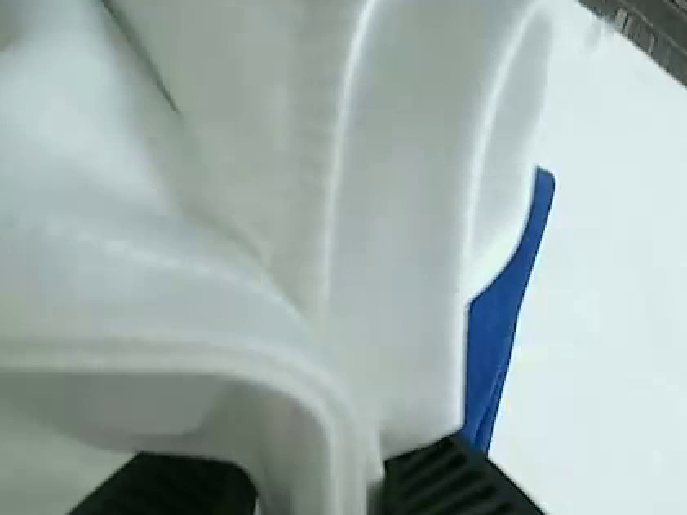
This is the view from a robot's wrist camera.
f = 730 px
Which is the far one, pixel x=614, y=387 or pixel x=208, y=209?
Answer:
I'd go with pixel x=614, y=387.
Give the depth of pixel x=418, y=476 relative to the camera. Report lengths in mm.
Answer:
Somewhere near 120 millimeters.
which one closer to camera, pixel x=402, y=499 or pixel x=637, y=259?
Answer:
Pixel x=402, y=499 is the nearer one.
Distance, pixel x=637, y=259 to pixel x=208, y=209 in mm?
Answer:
Close to 257 millimeters.
